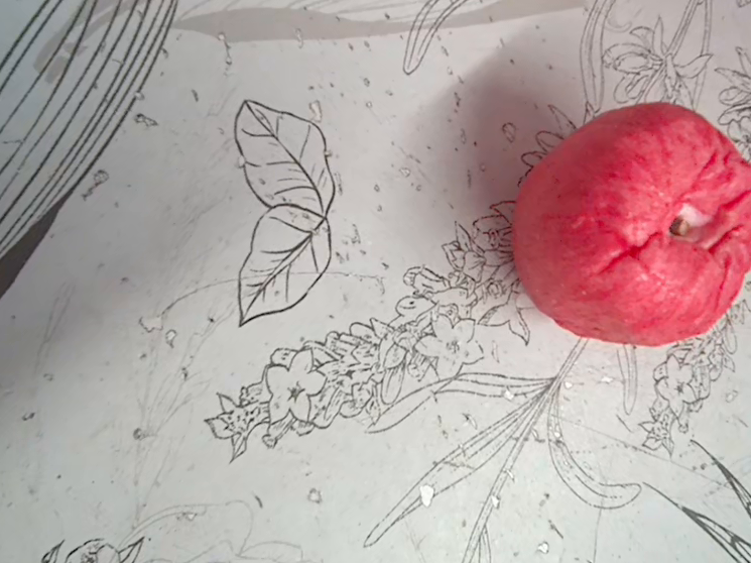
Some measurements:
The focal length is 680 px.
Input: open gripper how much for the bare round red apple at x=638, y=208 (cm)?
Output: 7.1 cm.
